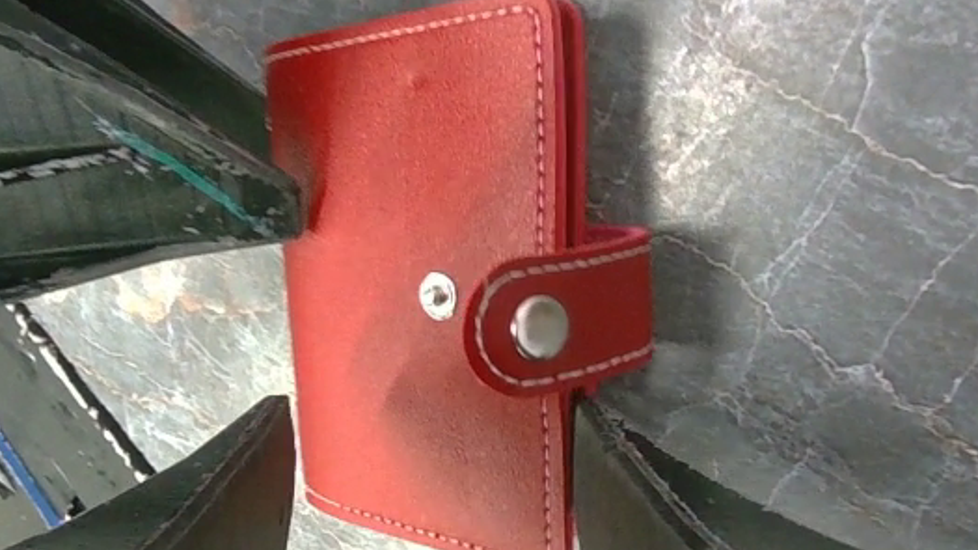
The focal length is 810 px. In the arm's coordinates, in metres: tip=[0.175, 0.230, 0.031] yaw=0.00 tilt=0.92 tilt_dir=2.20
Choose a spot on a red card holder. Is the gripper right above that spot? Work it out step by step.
Red card holder: at (485, 289)
Where the gripper would land: (452, 401)
Error right in the picture ≈ 0.017 m
Error up in the picture ≈ 0.025 m
Picture right, in the arm's axes = (cos(yaw), sin(yaw)) = (cos(0.00), sin(0.00)) = (1.000, 0.000)
Picture up, in the arm's axes = (-sin(yaw), cos(yaw)) = (0.000, 1.000)
Move = error right × picture right + error up × picture up = 0.017 × (1.000, 0.000) + 0.025 × (0.000, 1.000) = (0.017, 0.025) m
Goal = tip + move = (0.175, 0.230) + (0.017, 0.025) = (0.192, 0.255) m
Length of the move = √(0.017² + 0.025²) = 0.030 m
Lined up (within 0.02 m)? 0.030 ≥ 0.02, so no
